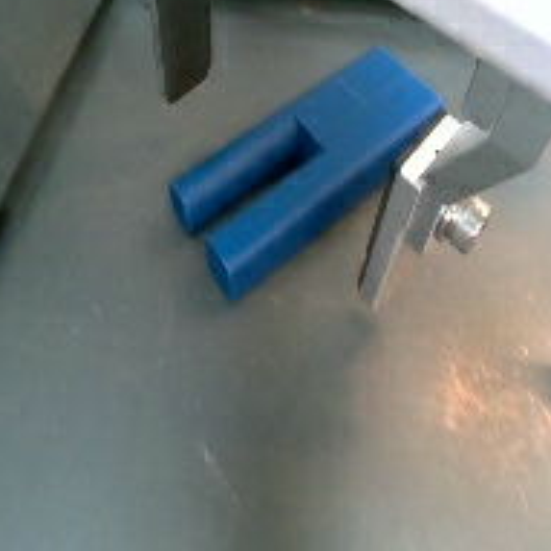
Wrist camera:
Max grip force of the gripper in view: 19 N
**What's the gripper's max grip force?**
19 N

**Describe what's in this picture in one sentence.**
A blue two-pronged part lies on a scuffed grey surface between the metal fingers of a gripper.

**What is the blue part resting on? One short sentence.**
The blue part is lying on a flat grey surface.

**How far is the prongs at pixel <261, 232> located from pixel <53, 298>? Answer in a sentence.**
The distance separating the prongs at pixel <261, 232> and pixel <53, 298> is roughly 7.1 cm.

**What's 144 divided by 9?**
16

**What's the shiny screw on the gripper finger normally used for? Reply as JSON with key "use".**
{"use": "fastening parts together"}

